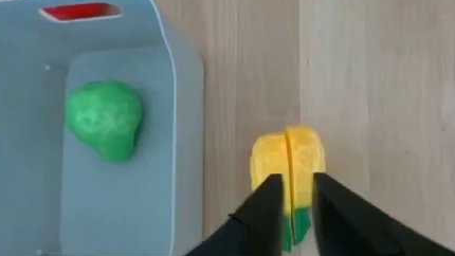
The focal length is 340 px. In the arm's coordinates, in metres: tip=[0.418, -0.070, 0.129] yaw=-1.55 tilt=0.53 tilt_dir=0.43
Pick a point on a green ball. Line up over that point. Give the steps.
Green ball: pixel (105, 119)
Where the gripper would land: (321, 177)
Offset right in the picture ≈ -0.138 m
Offset up in the picture ≈ 0.039 m
Picture right, in the arm's axes = (cos(yaw), sin(yaw)) = (cos(-1.55), sin(-1.55)) = (0.021, -1.000)
Picture up, in the arm's axes = (-sin(yaw), cos(yaw)) = (1.000, 0.021)
Move = offset right × picture right + offset up × picture up = -0.138 × (0.021, -1.000) + 0.039 × (1.000, 0.021) = (0.036, 0.139) m
Target = tip + move = (0.418, -0.070) + (0.036, 0.139) = (0.454, 0.069) m
Distance to move = √(0.036² + 0.139²) = 0.144 m
Lined up already (within 0.02 m)? 0.144 ≥ 0.02, so no
